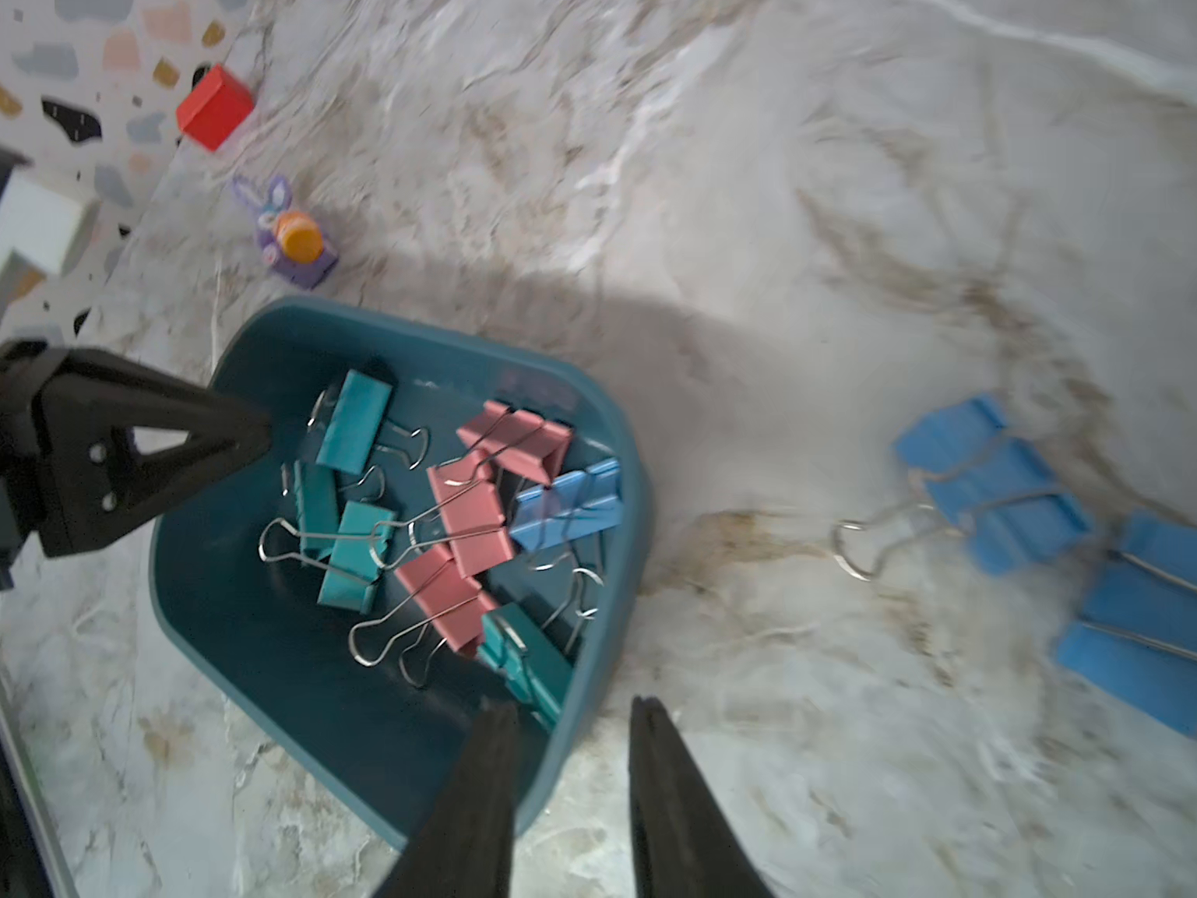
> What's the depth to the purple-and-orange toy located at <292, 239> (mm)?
330mm
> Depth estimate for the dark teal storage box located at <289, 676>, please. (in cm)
24.4cm
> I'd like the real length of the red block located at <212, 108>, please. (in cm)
6.4cm
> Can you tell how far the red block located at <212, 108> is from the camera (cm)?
44.4cm
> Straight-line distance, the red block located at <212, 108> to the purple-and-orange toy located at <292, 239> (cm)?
22.3cm
